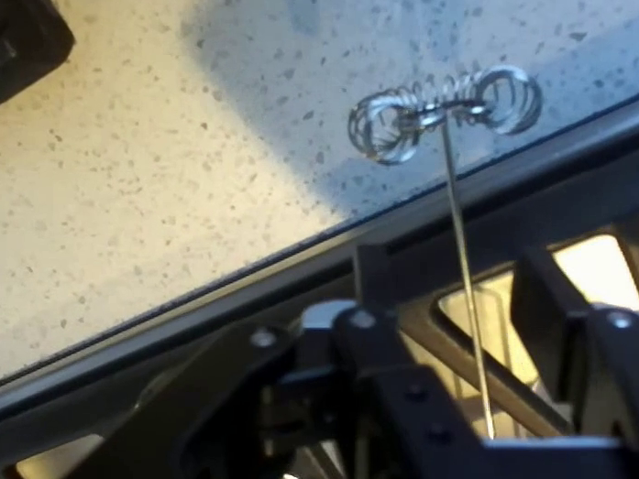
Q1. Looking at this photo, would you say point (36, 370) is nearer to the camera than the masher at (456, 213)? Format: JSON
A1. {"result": false}

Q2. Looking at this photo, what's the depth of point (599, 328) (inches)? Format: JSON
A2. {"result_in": 5.2}

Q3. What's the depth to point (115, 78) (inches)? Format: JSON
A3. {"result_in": 9.8}

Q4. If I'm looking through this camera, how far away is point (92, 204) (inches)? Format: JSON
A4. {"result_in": 10.8}

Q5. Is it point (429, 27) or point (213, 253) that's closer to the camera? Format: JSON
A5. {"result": "point (429, 27)"}

